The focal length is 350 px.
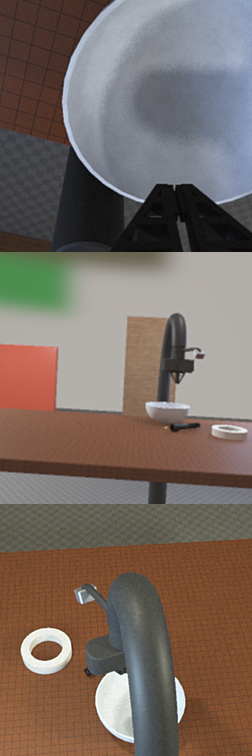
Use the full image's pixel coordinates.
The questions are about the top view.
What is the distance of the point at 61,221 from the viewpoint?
414 mm

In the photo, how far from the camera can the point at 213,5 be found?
247mm

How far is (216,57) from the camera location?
0.907ft

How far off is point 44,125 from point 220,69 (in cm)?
16.0

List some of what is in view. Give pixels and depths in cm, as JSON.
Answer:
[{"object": "bowl", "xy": [201, 82], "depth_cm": 28.8}]

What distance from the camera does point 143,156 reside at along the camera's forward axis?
0.29 m

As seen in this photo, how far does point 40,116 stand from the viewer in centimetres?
30.6

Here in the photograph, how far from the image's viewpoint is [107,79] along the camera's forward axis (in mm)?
271

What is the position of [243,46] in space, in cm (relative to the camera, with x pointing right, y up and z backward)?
(9.1, 6.2, -26.8)

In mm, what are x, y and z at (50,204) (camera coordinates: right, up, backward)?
(-287, -297, -1301)

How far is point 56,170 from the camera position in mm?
1211

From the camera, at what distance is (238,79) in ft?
0.93
